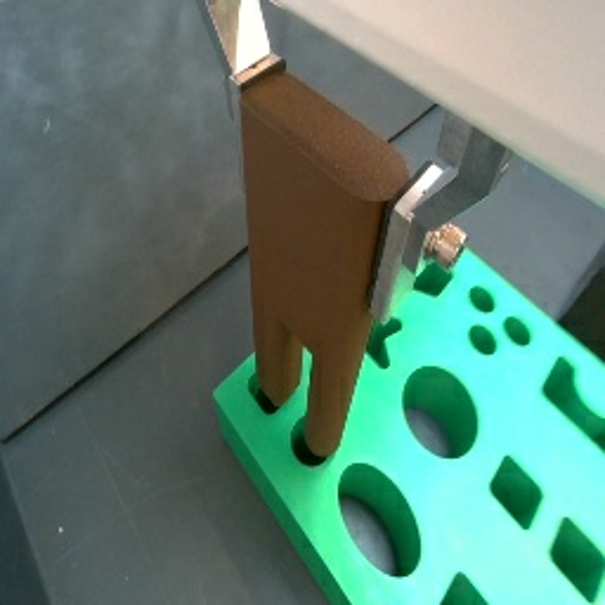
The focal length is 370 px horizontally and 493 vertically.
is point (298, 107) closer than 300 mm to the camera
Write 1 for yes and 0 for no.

1

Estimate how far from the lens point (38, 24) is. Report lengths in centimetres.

25.6 cm

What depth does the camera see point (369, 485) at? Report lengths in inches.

9.8 in

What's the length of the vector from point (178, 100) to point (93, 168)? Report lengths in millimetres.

82 mm

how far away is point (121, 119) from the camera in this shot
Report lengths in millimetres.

287 mm

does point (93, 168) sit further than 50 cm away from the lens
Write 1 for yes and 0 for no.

0

